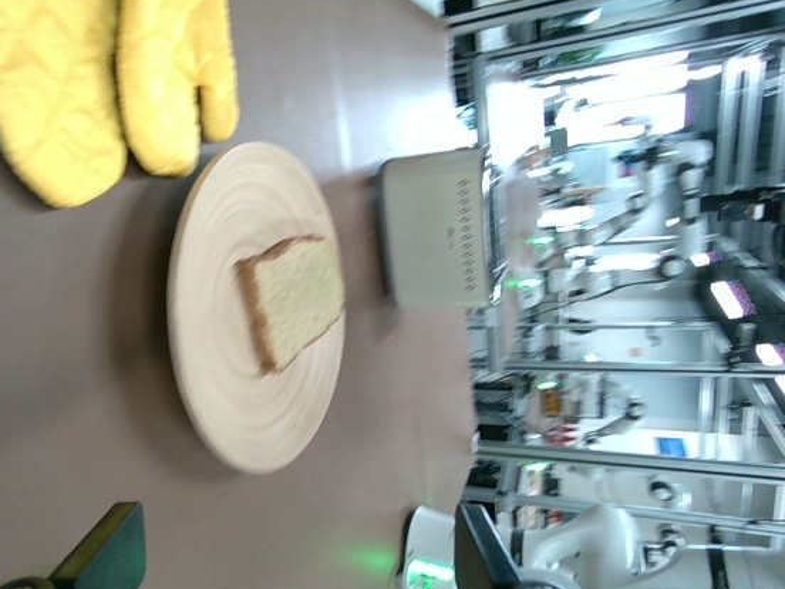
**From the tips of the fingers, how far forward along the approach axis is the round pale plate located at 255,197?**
Approx. 37 centimetres

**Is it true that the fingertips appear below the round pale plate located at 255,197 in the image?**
Yes

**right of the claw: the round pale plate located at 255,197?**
No

